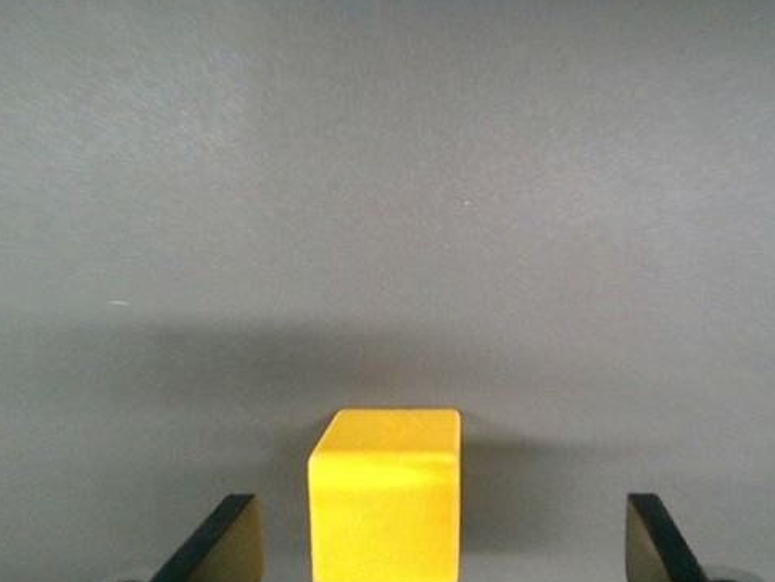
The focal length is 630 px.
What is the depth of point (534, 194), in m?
0.251
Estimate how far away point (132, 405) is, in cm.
25.6
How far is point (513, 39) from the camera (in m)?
0.245
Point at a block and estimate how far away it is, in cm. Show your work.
Location: (384, 500)
Edge pixels: (308, 500), (460, 500)
Size in pixels = 460 - 308 = 152 px
Actual size ≈ 4.7 cm
Depth = focal length · actual size / size in pixels = 630 · 4.7 / 152 = 19.5 cm
